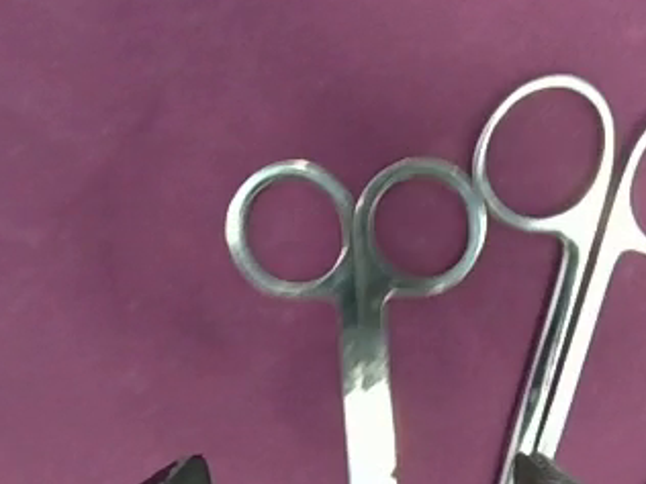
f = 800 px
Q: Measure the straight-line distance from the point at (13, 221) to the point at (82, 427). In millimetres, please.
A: 49 millimetres
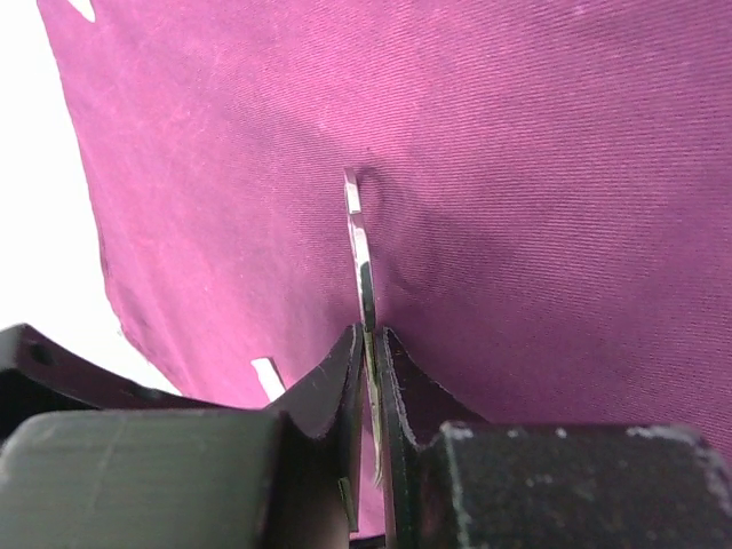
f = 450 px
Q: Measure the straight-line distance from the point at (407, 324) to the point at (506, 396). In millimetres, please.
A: 35 millimetres
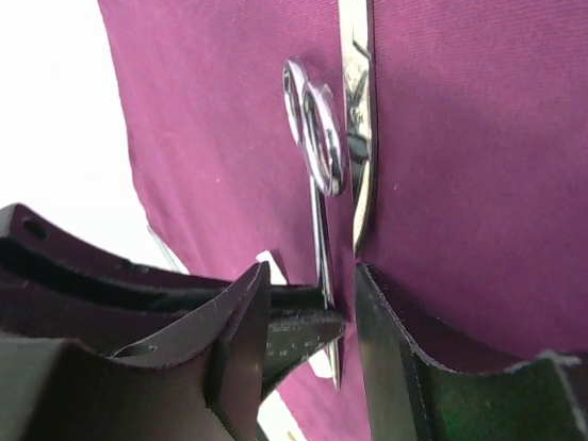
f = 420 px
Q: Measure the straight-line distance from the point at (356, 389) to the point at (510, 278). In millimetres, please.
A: 114 millimetres
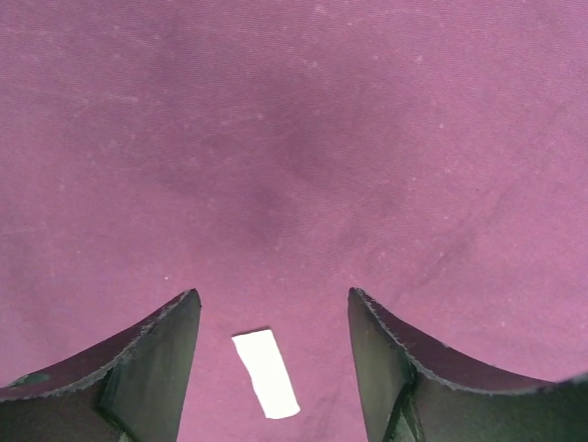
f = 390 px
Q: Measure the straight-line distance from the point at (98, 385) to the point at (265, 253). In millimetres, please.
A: 136 millimetres
